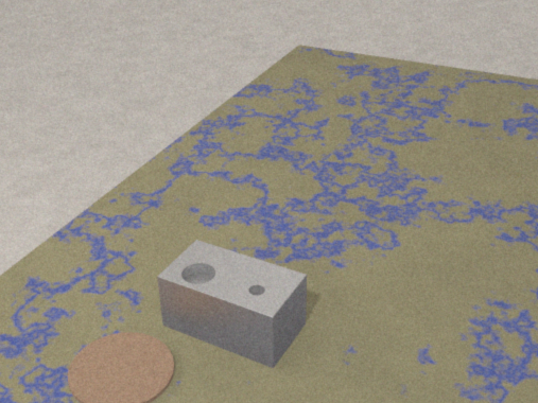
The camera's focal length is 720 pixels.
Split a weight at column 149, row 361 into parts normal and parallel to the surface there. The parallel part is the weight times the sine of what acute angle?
0 deg
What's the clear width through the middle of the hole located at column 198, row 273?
2.9 cm
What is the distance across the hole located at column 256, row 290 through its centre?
1.3 cm
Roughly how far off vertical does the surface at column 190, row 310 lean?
0 deg
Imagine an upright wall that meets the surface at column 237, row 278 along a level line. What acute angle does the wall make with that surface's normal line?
0 deg
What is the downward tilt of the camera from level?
32 deg
